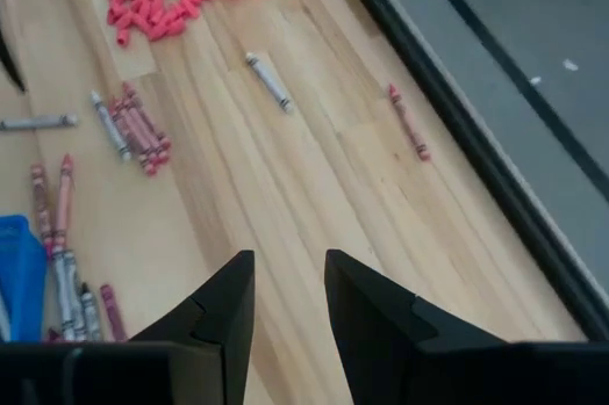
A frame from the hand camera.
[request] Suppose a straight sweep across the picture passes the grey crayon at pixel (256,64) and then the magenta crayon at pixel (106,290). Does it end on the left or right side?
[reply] left
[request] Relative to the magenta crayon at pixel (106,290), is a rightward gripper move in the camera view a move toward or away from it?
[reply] away from
